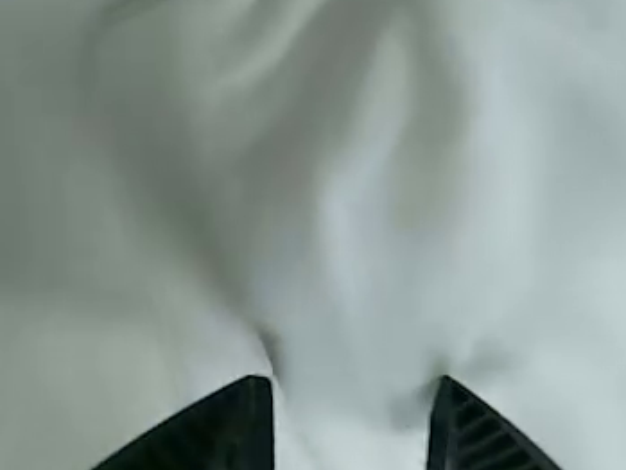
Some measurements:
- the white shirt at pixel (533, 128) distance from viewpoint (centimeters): 12.0
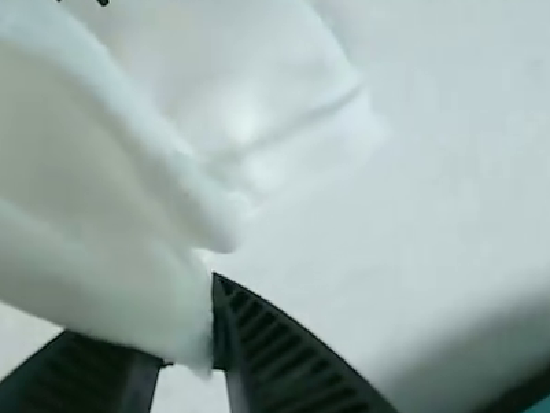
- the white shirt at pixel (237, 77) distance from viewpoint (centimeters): 18.8
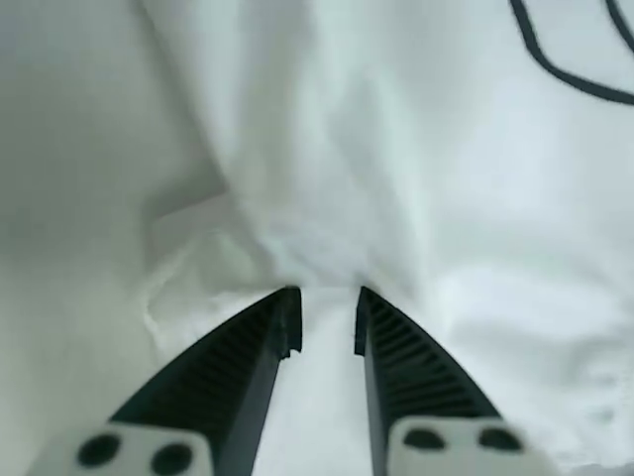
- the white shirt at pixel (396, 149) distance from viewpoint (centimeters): 13.1
